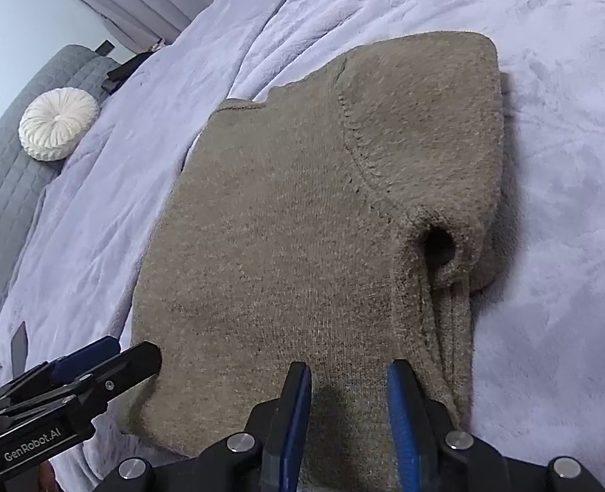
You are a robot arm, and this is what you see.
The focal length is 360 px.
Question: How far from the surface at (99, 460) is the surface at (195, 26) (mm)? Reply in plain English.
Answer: Approximately 1241 mm.

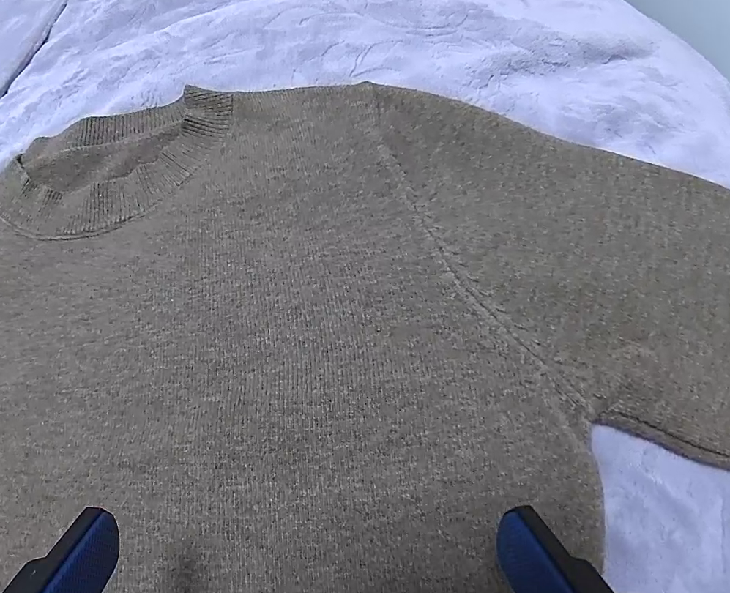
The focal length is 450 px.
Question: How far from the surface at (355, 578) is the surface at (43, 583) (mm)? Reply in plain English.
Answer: Approximately 97 mm.

